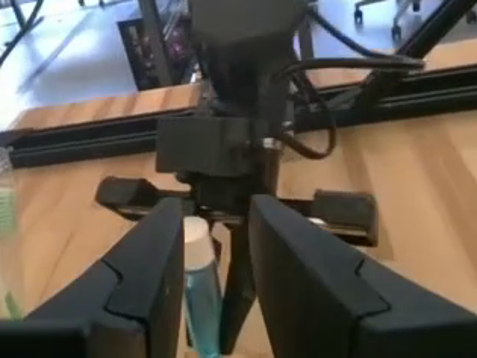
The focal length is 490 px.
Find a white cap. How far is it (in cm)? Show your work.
Location: (197, 252)
Edge pixels: (197, 217), (200, 267)
Size in pixels = sqrt((200 - 197)^2 + (267 - 217)^2) = 50 px
Physical size ≈ 2.9 cm
Depth = focal length * physical size / size in pixels = 490 * 2.9 / 50 = 28.4 cm
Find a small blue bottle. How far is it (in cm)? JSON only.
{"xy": [205, 296], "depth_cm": 28.7}
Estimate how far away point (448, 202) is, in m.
0.435
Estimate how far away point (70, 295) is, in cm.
6.3
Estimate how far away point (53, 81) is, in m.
3.181
